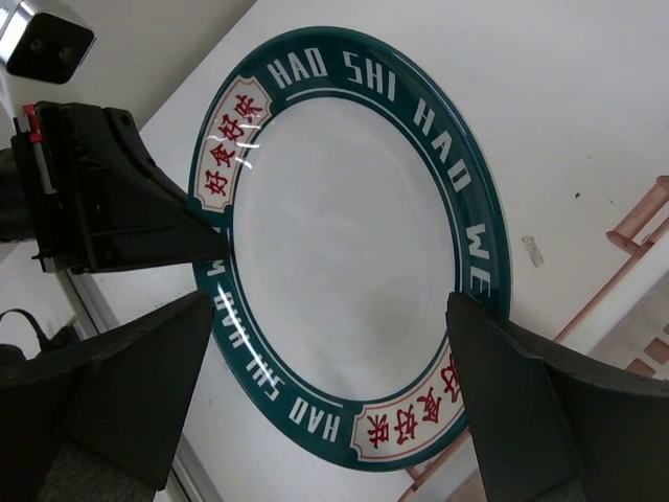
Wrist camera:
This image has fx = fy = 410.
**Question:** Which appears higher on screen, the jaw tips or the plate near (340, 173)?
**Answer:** the plate near (340, 173)

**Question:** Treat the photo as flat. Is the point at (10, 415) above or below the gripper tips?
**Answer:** below

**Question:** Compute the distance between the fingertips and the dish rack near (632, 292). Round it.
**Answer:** 15 cm

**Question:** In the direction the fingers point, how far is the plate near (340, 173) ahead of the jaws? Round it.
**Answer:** 7 cm

